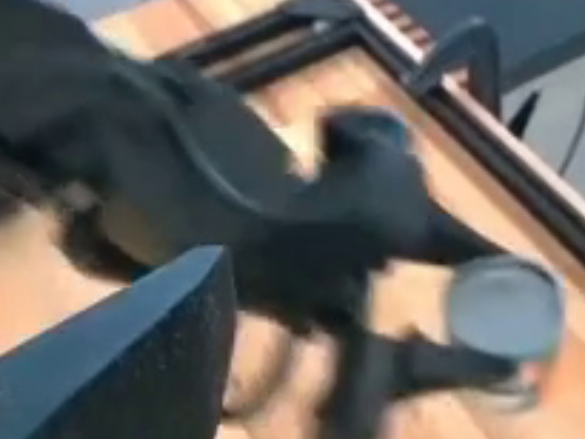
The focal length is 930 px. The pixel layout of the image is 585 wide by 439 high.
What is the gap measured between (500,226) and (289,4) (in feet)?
1.038

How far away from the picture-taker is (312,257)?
15.70 inches

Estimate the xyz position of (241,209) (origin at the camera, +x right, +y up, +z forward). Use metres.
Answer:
(-0.018, 0.004, 0.363)

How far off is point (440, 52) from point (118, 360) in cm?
70.2

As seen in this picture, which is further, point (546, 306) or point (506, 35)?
point (506, 35)

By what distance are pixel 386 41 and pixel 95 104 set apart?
18.94 inches

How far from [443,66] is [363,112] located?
0.364 m

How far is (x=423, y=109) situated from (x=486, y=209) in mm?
124

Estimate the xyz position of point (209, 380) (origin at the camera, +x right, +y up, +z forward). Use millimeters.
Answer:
(-8, -17, 102)

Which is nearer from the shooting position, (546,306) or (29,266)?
(546,306)

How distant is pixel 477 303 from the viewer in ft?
1.608

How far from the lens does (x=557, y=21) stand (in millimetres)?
2144

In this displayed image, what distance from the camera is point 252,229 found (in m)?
0.376

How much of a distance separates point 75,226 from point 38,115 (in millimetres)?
48

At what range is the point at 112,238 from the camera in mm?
390

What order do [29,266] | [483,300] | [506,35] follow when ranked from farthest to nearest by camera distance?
[506,35], [29,266], [483,300]

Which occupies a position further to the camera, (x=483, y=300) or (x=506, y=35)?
(x=506, y=35)

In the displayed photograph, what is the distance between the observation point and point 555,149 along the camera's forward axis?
6.138 ft

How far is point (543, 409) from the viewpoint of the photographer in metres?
0.577

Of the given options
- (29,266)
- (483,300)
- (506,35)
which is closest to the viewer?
(483,300)

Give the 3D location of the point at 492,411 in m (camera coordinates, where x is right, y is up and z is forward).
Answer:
(0.126, -0.120, 0.582)

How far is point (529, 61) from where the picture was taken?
2.053 metres

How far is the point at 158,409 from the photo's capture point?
0.295 ft
